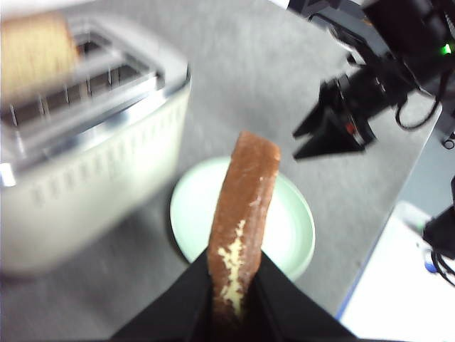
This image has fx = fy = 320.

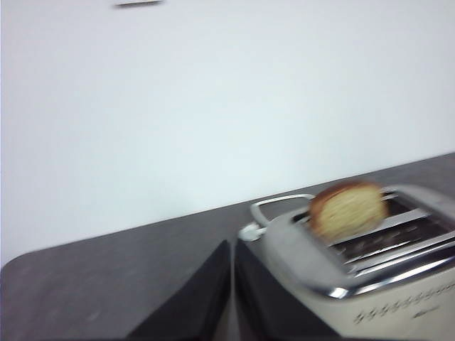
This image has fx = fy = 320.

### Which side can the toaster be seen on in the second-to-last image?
left

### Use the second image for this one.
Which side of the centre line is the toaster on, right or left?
right

